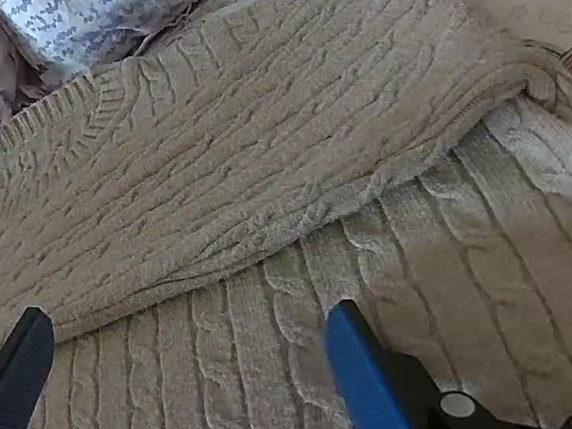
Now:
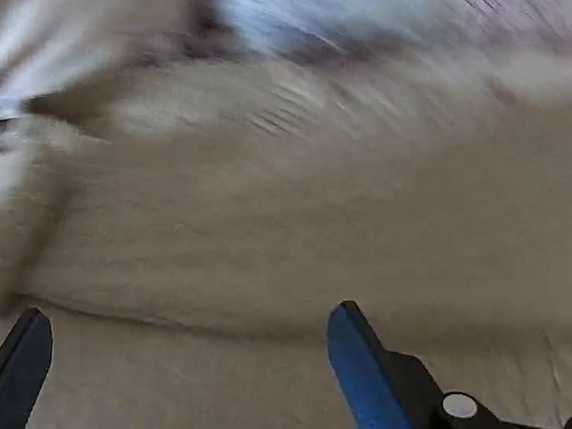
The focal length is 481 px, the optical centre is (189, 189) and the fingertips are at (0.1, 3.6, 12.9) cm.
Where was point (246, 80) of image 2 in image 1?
[62, 101]
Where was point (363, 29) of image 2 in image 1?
out of view
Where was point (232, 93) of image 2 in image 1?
[53, 120]
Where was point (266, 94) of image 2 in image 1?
[81, 104]
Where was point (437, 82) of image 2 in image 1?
[243, 5]
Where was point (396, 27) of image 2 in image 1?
out of view
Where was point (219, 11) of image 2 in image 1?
[31, 53]
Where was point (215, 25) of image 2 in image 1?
[38, 67]
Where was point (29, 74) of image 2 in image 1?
out of view
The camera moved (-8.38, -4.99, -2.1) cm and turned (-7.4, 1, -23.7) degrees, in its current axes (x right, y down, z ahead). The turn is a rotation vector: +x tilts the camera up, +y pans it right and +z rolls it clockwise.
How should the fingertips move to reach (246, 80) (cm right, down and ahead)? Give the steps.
Same point in image 1: (62, 101)
Lens distortion: small
Without the rotation = (62, 101) rotated by (7.4, -1, 23.7) degrees = (109, -12)
Disparity in x = 109 - 246 = -137 px
Pixels from centre = 109 - 189 = -80 px
Depth = (focal length * move right - pixels from centre * move ahead) / disparity = (481 * (-8.38) - (-80) * (-2.1)) / (-137) = (-4030.78 - 168) / (-137) = -4198.78 / (-137) = 30.6 cm
Right of the camera ~ 3.7 cm
Down from the camera ~ -7.1 cm
From the fingertips = (right, down, depth) - fingertips = (3.7, -7.1, 30.6) - (0.1, 3.6, 12.9) = (3.6, -10.7, 17.7) cm
Between the fingers? no
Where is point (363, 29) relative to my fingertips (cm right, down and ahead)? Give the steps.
Same point in image 1: out of view, so can't triangulate
Estimated depth ~ 30.3 cm
Right of the camera ~ 12.0 cm
Down from the camera ~ -11.0 cm
From the fingertips = (right, down, depth) - fingertips = (12.0, -11.0, 30.3) - (0.1, 3.6, 12.9) = (11.9, -14.6, 17.4) cm
Between the fingers? no
